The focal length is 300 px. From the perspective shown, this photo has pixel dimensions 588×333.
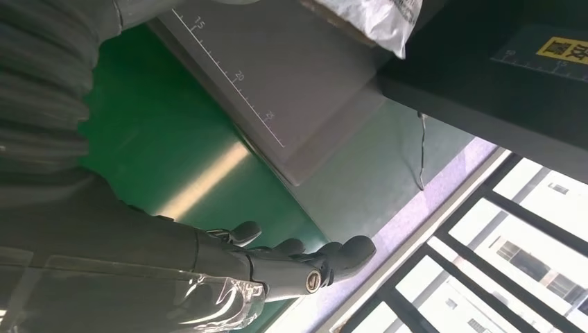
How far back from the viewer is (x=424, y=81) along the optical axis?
289 mm

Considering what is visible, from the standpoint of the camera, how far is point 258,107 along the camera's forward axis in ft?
0.884

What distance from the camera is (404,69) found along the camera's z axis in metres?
0.310

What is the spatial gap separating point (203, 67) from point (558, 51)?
28.4 centimetres

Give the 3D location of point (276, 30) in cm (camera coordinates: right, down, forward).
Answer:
(-1.4, -11.5, 24.3)

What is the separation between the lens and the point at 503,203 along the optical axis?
7.151 feet

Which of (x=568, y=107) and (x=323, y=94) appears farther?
(x=323, y=94)

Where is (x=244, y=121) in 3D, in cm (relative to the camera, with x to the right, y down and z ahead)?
(-4.4, -4.4, 27.1)

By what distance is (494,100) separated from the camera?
0.244 meters

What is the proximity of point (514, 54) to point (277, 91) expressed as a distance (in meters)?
0.209

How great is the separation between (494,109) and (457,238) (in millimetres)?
2279

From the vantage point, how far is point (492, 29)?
28.2cm

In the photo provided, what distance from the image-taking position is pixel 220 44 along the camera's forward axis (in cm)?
22.5

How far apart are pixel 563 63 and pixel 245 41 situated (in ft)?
0.819

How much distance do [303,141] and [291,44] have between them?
0.100m

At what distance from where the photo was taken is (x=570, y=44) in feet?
0.780

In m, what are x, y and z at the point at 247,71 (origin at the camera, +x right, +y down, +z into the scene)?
(-0.037, -0.082, 0.247)

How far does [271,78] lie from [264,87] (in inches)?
0.41

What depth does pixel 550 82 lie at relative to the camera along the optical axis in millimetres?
229
